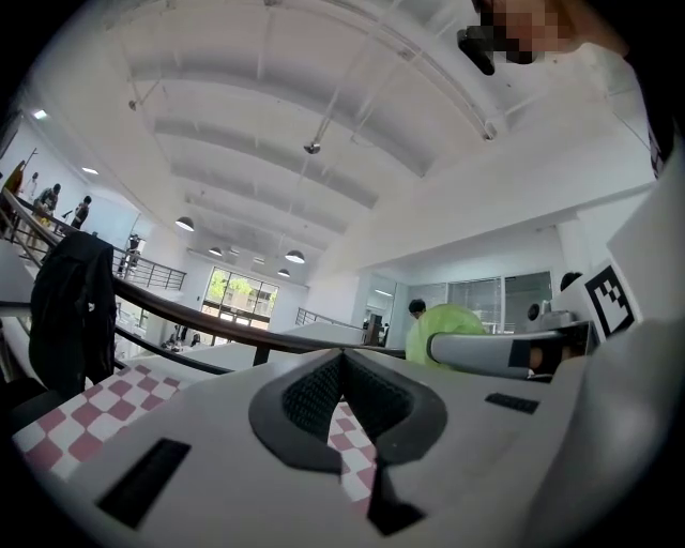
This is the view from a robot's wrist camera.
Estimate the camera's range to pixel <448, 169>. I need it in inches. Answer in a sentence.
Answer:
In camera coordinates, pixel <448, 169> has a depth of 79.0 inches.
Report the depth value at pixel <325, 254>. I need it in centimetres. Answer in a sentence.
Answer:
The camera sees pixel <325, 254> at a depth of 669.8 centimetres.
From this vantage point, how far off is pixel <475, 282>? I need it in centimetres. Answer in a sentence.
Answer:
Pixel <475, 282> appears at a camera distance of 316.5 centimetres.
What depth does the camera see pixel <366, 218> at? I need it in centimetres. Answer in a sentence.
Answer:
From the viewpoint of this photo, pixel <366, 218> is 422.9 centimetres away.
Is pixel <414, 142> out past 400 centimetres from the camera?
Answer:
no
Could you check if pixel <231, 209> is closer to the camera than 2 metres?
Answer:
no
